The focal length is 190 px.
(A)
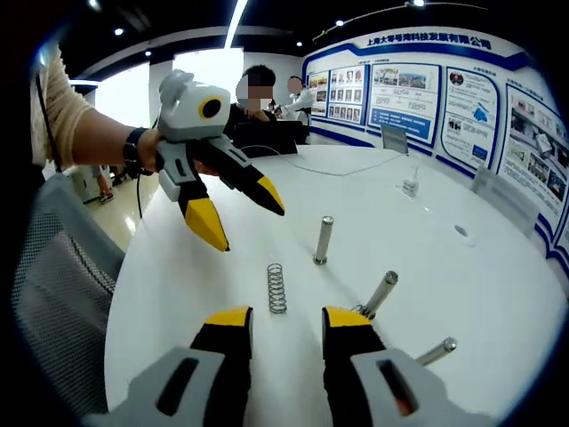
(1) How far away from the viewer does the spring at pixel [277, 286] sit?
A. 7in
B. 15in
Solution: A
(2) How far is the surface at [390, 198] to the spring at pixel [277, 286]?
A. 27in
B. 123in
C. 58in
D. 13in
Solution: D
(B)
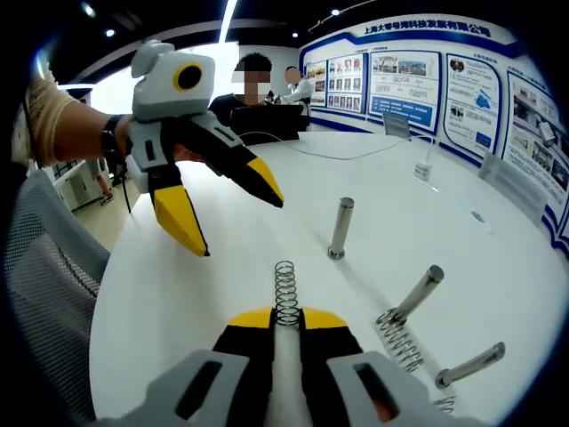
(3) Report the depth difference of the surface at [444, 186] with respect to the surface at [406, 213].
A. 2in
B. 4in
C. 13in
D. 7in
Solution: B
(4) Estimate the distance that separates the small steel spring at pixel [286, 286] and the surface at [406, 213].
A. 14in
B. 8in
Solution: B
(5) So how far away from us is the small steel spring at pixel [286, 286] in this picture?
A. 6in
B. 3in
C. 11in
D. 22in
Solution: A
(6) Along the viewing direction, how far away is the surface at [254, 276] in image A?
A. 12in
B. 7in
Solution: B
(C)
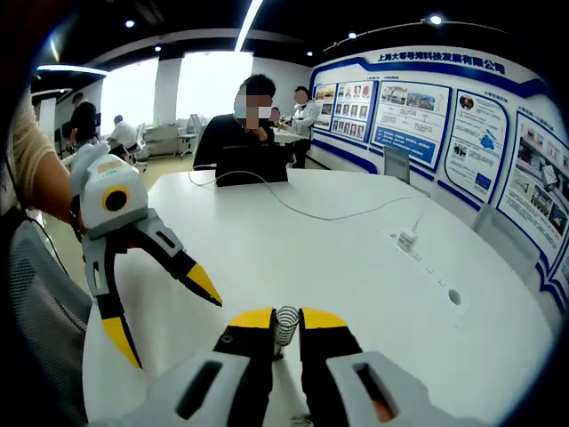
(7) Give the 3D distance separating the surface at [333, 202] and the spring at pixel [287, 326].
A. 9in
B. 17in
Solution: B
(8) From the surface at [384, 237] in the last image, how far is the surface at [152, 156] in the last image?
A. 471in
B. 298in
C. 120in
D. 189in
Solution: D
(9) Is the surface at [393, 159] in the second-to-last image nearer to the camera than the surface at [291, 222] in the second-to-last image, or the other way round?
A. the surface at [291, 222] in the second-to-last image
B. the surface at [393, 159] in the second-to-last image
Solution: A
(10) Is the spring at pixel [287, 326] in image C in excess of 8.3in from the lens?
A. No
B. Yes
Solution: A
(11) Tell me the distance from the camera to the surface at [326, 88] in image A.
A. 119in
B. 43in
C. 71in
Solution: A
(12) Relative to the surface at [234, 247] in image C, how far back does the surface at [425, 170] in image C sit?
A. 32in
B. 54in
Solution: B
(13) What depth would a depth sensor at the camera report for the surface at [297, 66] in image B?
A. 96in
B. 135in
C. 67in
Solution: B
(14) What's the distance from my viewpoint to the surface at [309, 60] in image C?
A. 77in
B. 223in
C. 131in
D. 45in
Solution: C
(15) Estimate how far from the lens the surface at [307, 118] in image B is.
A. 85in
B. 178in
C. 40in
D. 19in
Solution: A
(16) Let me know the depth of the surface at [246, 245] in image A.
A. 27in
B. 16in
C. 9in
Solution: C
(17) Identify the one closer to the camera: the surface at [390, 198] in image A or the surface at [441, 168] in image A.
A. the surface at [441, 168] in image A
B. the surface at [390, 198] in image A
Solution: B
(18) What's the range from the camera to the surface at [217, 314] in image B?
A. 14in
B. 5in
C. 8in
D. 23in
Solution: B
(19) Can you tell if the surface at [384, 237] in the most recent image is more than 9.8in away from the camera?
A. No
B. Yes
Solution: B
